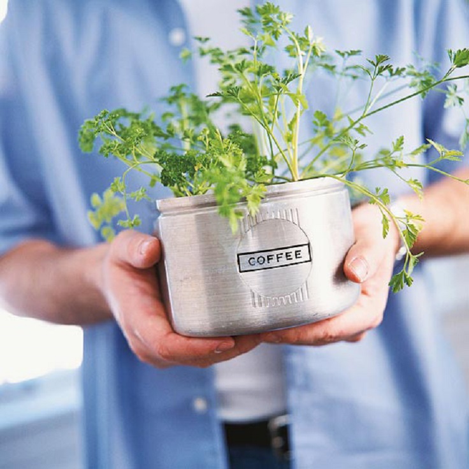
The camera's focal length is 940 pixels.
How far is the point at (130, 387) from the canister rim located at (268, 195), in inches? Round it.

19 inches

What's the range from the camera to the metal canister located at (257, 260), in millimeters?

628 millimeters

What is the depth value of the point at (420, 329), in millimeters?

1008 millimeters

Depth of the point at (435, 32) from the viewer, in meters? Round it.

0.98 meters

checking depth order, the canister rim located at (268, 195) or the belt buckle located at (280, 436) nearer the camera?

the canister rim

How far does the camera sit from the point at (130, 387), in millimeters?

1035 millimeters

